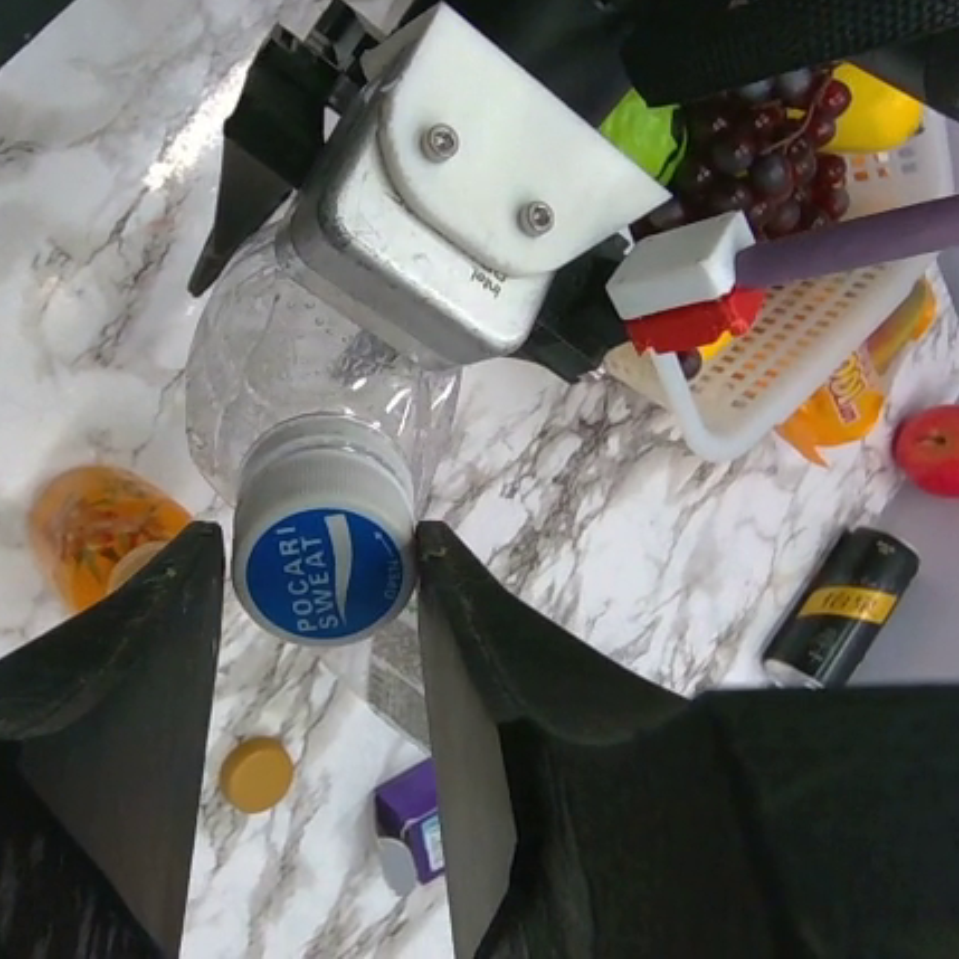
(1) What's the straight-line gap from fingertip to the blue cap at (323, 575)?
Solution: 0.9 cm
